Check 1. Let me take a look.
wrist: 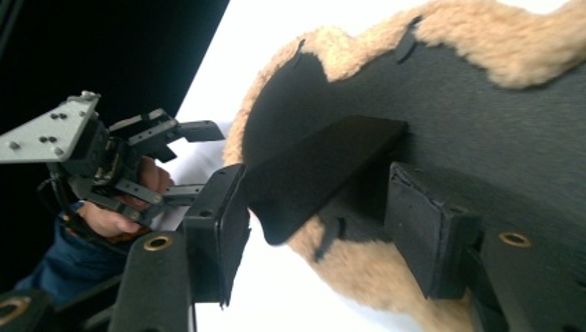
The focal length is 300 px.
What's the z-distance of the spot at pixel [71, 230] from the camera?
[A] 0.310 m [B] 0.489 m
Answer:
[A] 0.310 m
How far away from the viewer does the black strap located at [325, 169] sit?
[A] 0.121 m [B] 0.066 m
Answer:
[A] 0.121 m
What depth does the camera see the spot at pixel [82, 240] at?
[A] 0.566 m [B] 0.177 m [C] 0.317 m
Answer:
[C] 0.317 m
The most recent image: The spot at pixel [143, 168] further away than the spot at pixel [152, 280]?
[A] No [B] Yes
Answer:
[B] Yes
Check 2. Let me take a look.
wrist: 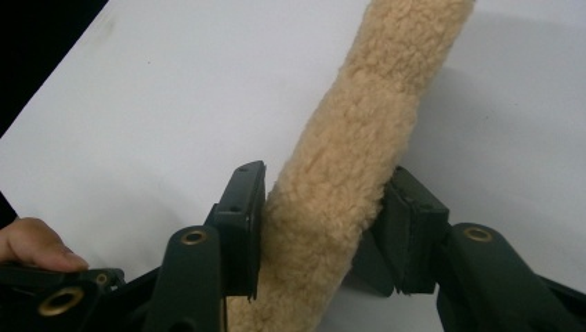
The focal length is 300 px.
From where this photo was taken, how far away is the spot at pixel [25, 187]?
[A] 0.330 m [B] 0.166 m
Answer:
[A] 0.330 m
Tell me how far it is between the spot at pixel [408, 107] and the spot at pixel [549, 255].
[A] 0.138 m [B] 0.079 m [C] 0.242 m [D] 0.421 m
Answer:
[A] 0.138 m
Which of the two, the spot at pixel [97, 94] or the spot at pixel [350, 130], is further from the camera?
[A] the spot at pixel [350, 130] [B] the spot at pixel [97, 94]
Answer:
[B] the spot at pixel [97, 94]
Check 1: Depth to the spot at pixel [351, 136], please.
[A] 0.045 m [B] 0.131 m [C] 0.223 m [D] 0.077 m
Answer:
[B] 0.131 m
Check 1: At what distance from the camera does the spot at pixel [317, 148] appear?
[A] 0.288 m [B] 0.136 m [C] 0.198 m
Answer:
[B] 0.136 m
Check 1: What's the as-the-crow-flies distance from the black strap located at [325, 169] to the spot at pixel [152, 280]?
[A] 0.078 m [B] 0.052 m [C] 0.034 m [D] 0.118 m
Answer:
[A] 0.078 m
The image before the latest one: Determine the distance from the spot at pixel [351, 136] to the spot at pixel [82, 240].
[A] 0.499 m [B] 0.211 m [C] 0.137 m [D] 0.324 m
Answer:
[D] 0.324 m
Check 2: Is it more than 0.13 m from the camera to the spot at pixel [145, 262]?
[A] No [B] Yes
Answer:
[B] Yes
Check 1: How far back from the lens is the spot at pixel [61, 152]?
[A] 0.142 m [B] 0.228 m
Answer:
[B] 0.228 m
